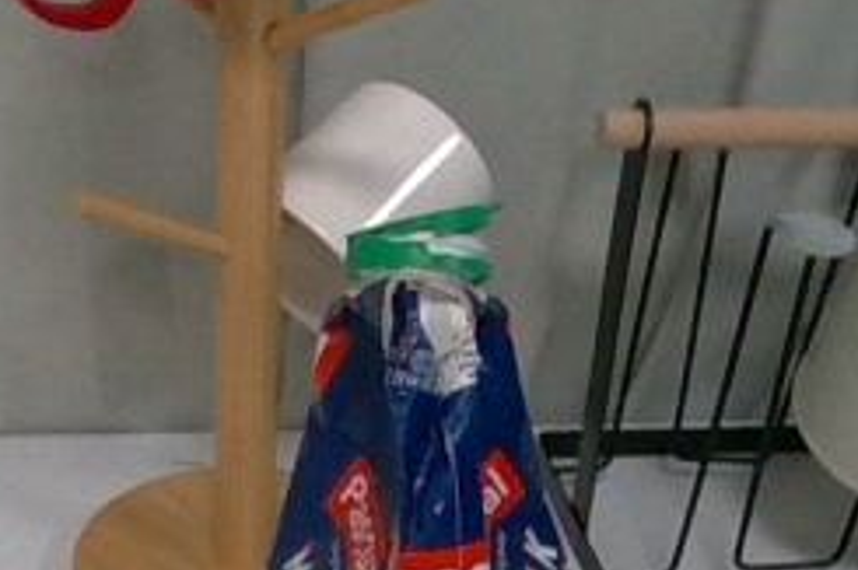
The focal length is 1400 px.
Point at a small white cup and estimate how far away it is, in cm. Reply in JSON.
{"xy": [383, 159], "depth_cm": 46.4}
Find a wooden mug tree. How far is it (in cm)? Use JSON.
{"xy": [166, 564], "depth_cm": 51.9}
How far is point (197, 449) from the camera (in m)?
0.614
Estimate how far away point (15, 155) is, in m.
0.518
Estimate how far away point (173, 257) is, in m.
0.556
